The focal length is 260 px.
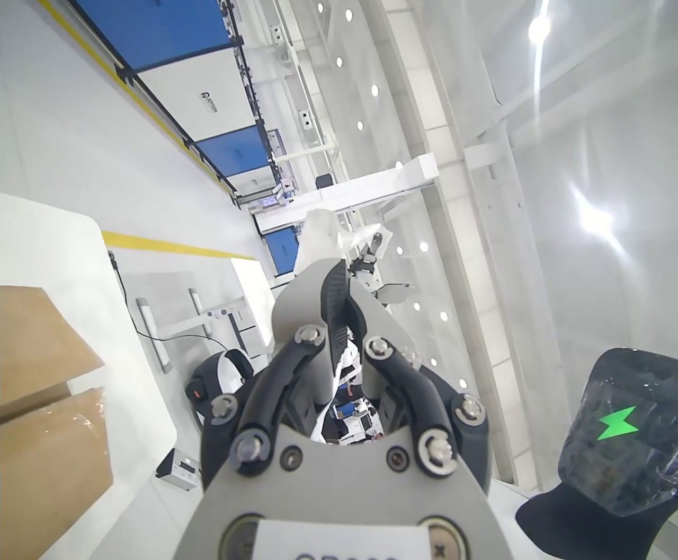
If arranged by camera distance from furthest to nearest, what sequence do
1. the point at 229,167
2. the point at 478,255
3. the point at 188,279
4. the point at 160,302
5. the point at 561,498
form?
the point at 478,255 > the point at 229,167 > the point at 188,279 > the point at 160,302 > the point at 561,498

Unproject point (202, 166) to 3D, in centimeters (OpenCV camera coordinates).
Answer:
(-218.9, -172.5, 374.7)

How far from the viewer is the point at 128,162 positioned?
1853mm

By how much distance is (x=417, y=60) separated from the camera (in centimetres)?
469.5

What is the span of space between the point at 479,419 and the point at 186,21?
302.7cm

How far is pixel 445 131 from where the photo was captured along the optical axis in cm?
489.8

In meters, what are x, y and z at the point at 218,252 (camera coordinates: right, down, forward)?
(-1.670, -0.363, 3.261)

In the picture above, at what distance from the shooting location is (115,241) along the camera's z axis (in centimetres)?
147.2

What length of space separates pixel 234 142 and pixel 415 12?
4.545 m

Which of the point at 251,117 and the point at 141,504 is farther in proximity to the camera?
the point at 251,117

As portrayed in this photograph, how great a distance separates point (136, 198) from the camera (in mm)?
1827

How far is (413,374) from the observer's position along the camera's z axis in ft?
0.257

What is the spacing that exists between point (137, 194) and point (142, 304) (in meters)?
0.951

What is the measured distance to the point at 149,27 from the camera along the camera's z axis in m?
1.765

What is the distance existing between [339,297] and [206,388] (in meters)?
1.908

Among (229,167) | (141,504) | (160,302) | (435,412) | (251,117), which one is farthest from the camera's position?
(229,167)

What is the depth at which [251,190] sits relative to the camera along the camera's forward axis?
5256 millimetres

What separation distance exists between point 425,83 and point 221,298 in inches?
209.93

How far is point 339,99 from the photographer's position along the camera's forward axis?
21.310 ft

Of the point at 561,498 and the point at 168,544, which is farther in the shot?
the point at 168,544

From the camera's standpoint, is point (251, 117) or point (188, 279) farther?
point (251, 117)

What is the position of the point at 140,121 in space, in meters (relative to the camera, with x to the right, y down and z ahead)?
(-1.915, -1.461, 2.206)

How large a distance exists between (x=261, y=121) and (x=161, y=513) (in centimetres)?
397.4
